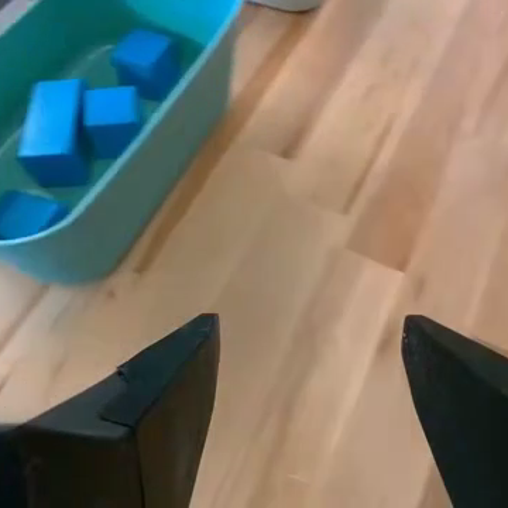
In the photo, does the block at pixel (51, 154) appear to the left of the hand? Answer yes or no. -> yes
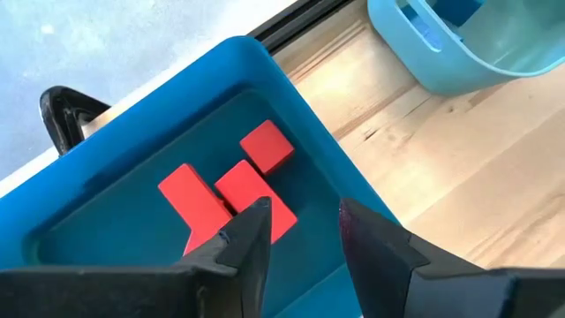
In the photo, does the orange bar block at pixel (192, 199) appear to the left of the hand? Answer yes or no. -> yes
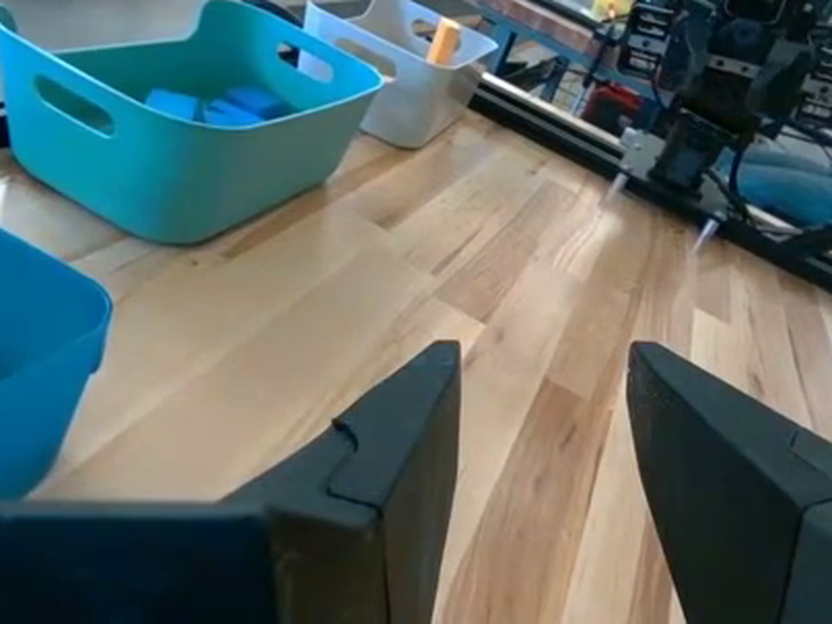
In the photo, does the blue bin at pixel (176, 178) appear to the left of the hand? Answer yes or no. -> yes
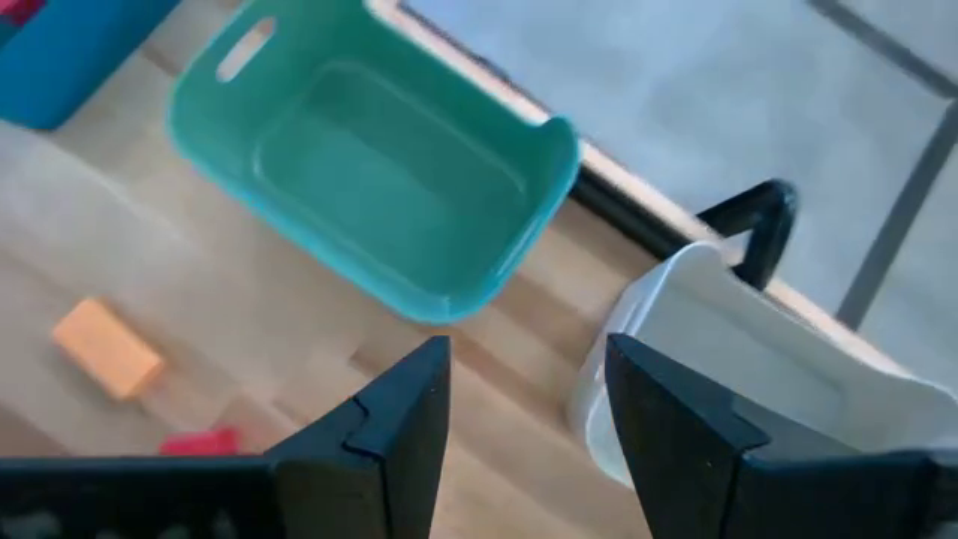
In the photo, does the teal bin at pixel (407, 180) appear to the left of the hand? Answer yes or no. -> yes
